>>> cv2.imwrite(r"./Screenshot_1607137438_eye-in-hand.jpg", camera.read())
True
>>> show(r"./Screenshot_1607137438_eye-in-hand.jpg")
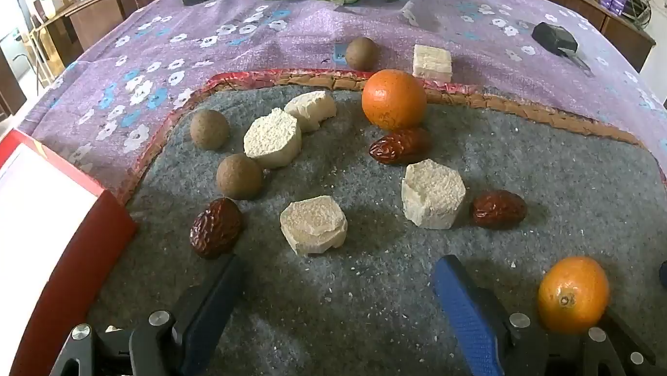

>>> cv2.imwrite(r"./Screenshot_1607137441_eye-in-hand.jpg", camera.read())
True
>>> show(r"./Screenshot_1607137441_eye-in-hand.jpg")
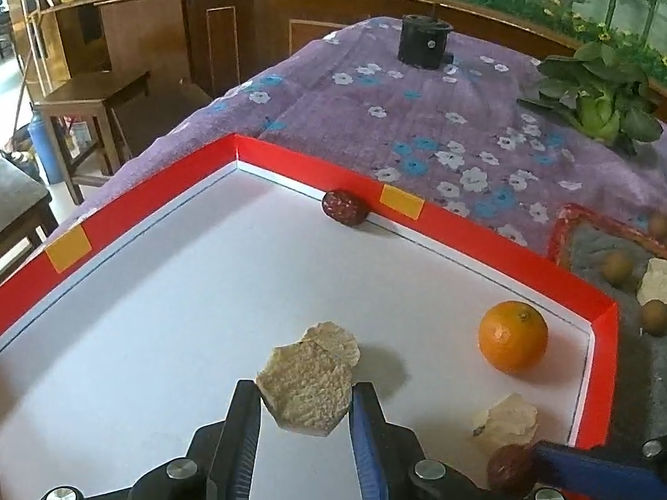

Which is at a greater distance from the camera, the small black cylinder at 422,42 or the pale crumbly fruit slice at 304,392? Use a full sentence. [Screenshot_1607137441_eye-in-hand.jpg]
Looking at the small black cylinder at 422,42 and the pale crumbly fruit slice at 304,392, the one further back is the small black cylinder.
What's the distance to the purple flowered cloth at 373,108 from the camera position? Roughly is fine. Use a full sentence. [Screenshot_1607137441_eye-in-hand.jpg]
The purple flowered cloth at 373,108 is at a depth of 348 millimetres.
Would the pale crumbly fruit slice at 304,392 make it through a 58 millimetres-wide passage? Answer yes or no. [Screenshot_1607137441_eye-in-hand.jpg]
yes
